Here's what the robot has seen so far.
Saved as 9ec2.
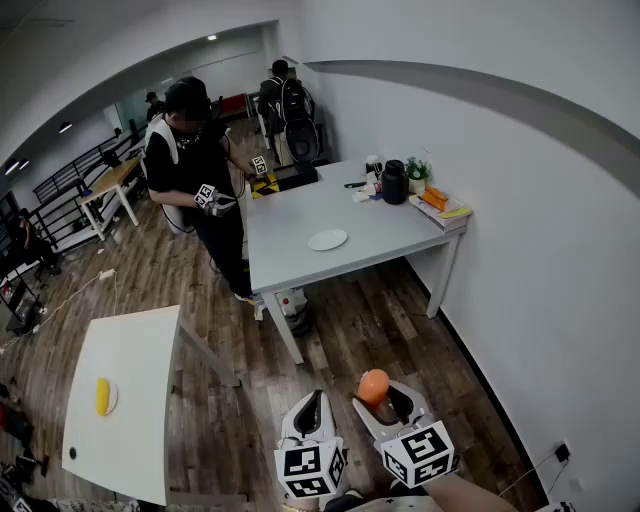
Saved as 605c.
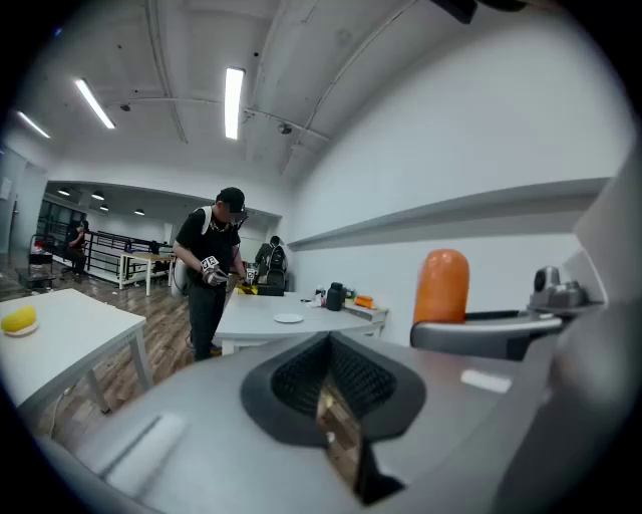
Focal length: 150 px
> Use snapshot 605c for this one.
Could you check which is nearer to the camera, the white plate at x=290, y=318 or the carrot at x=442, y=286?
carrot
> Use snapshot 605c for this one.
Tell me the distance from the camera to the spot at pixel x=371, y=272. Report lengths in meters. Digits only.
1.181
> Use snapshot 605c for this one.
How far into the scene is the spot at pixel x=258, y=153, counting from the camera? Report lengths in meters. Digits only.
2.646
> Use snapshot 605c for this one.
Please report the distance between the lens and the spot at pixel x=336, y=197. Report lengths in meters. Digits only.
1.571
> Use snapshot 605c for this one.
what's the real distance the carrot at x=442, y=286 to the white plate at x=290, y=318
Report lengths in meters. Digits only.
0.824
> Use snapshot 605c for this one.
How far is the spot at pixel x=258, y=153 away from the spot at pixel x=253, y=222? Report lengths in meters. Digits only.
2.729
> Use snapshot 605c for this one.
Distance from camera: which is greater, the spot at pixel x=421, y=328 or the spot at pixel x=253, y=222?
spot at pixel x=253, y=222
